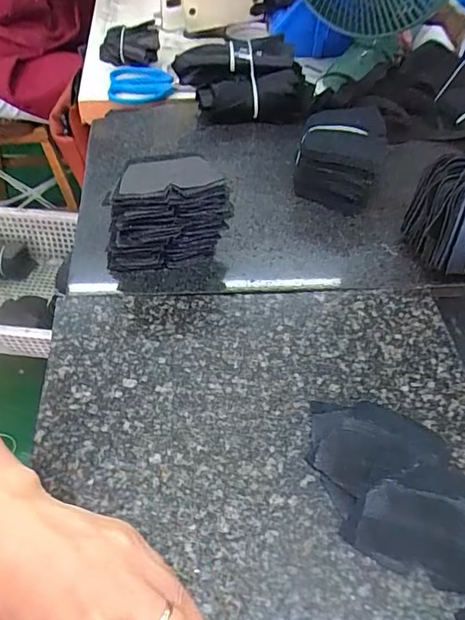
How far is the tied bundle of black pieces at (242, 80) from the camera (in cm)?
61.6
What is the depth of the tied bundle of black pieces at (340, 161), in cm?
51.7
